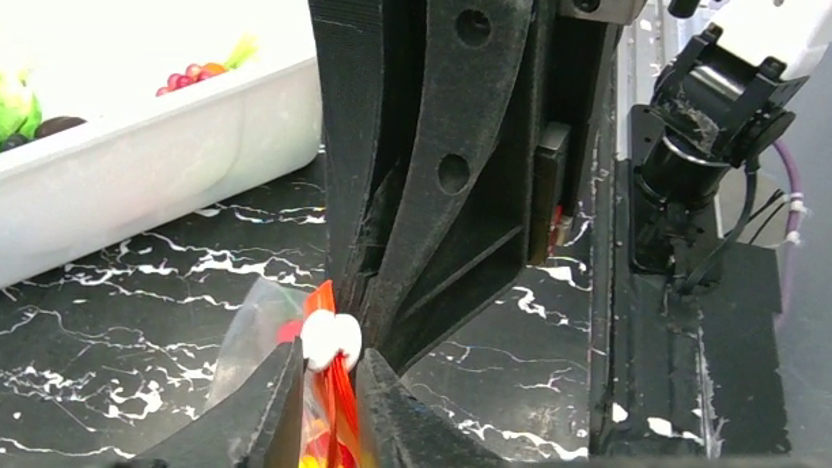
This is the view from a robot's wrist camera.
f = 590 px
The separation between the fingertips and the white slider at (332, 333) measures 0.009 m.
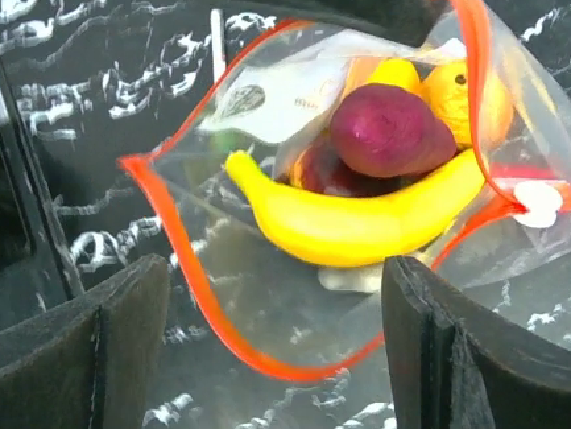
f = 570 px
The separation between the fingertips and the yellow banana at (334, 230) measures 0.154 m.
